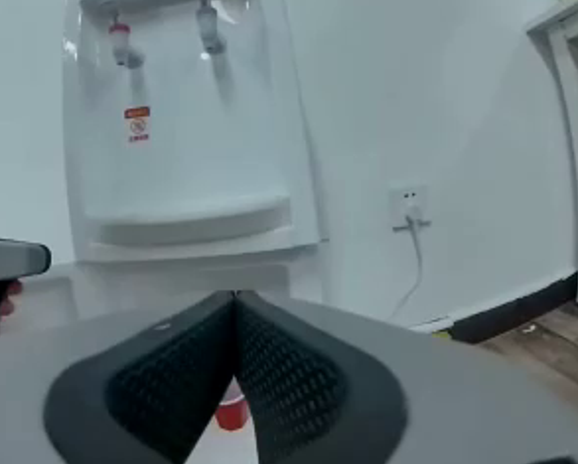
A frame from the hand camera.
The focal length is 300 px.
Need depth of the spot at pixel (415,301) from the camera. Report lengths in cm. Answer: Approximately 67.5 cm
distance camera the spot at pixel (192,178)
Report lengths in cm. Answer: Approximately 33.8 cm
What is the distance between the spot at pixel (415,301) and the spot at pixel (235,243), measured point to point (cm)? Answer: Approximately 50.6 cm
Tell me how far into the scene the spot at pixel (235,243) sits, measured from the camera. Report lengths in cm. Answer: Approximately 32.7 cm
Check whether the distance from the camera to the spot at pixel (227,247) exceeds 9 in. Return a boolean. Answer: True
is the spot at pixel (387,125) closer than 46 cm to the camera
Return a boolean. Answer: False
